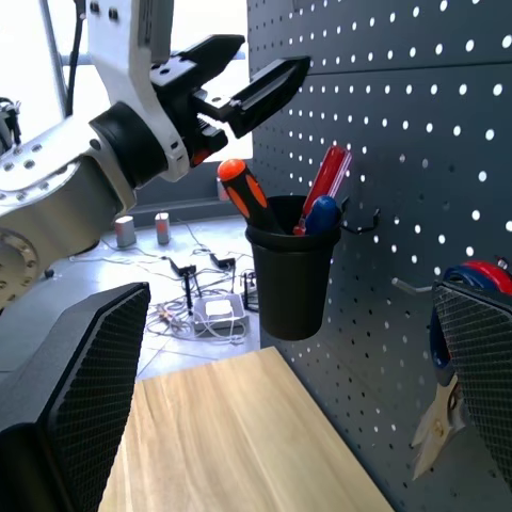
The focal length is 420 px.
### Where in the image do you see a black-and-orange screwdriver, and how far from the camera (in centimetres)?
(244, 195), 30.9 centimetres

